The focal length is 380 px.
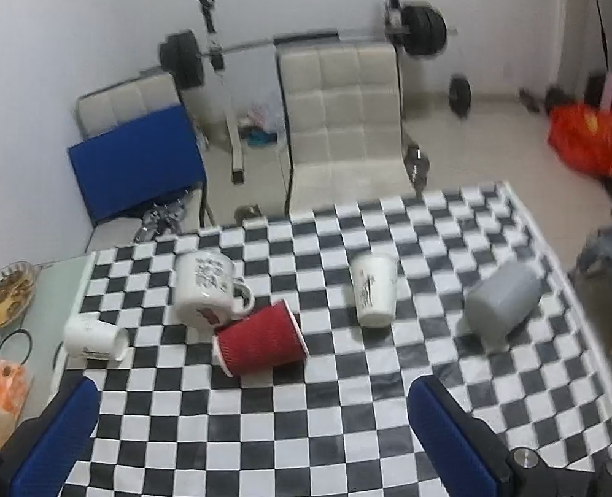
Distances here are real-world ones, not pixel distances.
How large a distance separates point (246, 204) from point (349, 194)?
80.4 cm

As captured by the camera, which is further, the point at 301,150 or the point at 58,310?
the point at 301,150

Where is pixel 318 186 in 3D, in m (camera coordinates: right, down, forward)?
(0.046, -0.207, 1.263)

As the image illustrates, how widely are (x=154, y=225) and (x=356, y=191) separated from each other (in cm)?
68.3

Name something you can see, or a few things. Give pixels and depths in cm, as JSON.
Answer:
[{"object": "white mug", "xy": [205, 281], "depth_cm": 52.1}, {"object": "small white cup", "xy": [95, 340], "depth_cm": 49.5}, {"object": "white paper cup", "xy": [374, 290], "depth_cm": 52.1}, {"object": "dish", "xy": [6, 287], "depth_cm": 63.8}, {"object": "grey cup", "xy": [503, 305], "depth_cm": 46.9}, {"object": "red ribbed cup", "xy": [261, 340], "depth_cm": 46.7}]

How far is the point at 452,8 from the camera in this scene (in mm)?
1969

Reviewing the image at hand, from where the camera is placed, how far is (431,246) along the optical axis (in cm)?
64.8

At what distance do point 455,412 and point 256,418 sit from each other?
16.64 inches

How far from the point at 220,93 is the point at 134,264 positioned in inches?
71.20

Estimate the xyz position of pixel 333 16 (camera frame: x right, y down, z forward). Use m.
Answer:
(0.207, -1.376, 1.944)

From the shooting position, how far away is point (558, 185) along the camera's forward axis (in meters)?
1.871

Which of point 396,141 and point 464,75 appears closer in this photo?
point 396,141

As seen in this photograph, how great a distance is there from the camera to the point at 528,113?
2466mm

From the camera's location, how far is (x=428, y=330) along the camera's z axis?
537 mm

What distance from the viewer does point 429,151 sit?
2108mm

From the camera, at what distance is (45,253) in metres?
0.923

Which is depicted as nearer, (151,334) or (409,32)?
(151,334)

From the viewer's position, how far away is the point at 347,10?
1.927 m
